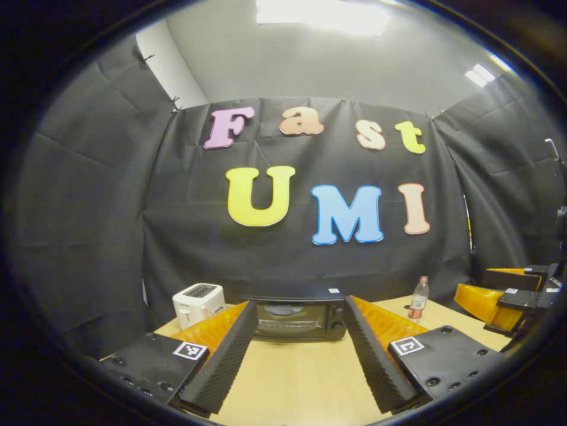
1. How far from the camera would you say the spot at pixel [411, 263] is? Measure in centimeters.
I'd estimate 63.8 centimeters.
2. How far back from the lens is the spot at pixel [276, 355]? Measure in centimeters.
I'd estimate 31.8 centimeters.
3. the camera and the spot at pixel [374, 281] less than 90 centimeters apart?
yes
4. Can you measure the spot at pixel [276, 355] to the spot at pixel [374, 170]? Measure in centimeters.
Looks like 78.6 centimeters.
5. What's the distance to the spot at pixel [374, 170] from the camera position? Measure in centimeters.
68.8 centimeters from the camera.
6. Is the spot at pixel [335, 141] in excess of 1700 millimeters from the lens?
no
